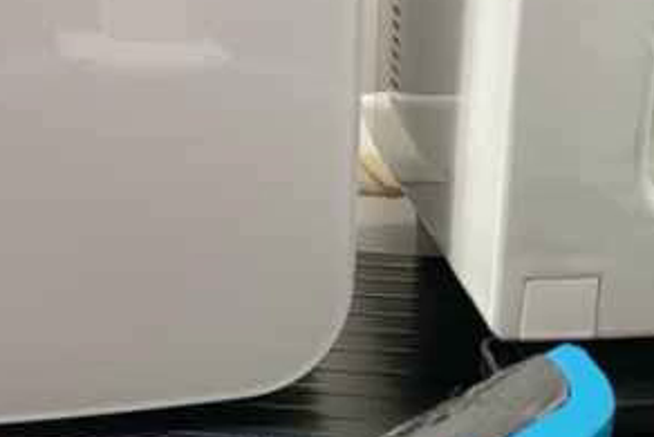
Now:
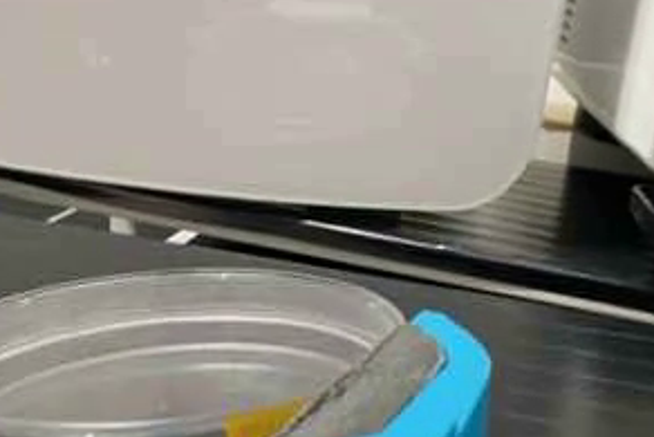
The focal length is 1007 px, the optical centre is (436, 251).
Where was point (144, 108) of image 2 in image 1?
out of view
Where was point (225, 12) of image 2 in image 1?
out of view
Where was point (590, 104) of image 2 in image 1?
[421, 214]
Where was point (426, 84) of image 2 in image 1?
[196, 249]
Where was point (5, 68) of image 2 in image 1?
out of view
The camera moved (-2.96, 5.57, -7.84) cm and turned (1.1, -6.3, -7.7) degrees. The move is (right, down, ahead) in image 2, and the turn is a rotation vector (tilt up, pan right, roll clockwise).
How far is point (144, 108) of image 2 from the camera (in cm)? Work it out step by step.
Match in image 1: out of view, so can't triangulate
Depth ≈ 35.6 cm
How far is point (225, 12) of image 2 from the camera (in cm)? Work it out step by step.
Match in image 1: out of view, so can't triangulate
Depth ≈ 34.2 cm
